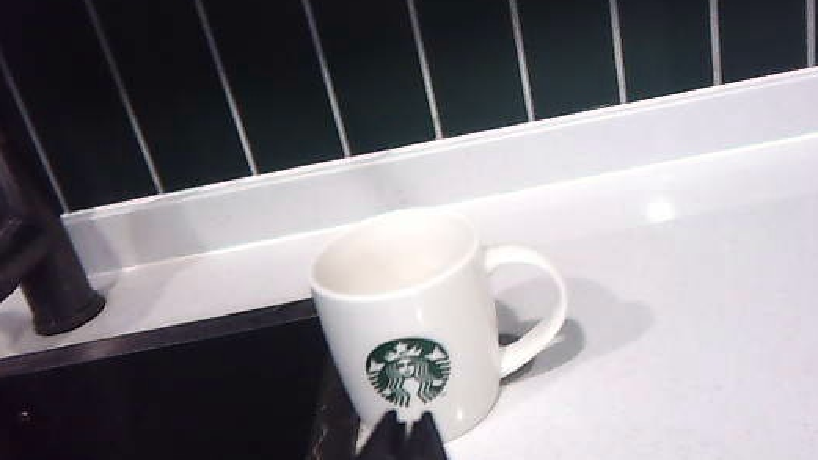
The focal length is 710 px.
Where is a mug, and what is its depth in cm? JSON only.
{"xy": [419, 344], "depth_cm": 32.6}
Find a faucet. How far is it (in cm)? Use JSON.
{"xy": [22, 247], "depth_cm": 48.8}
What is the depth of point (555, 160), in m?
0.589
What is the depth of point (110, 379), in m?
0.474
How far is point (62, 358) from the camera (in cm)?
47.7
